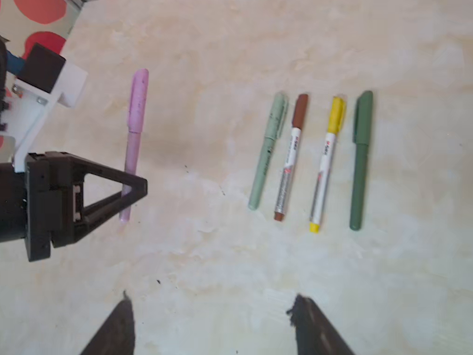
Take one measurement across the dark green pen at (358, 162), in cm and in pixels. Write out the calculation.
Physical span ≈ 13.7 cm
Opposite edges: (353, 230), (365, 91)
Span in the image = sqrt((365 - 353)^2 + (230 - 91)^2) = 140 px
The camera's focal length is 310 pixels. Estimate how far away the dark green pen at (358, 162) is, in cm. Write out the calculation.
Depth = focal length * physical span / span in the image = 310 * 13.7 / 140 = 30.3 cm
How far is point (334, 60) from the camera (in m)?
0.381
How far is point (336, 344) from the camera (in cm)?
7.0
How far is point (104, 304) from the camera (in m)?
0.402
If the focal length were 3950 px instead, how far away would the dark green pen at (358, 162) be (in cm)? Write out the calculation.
Depth = focal length * physical span / span in the image = 3950 * 13.7 / 140 = 386.5 cm
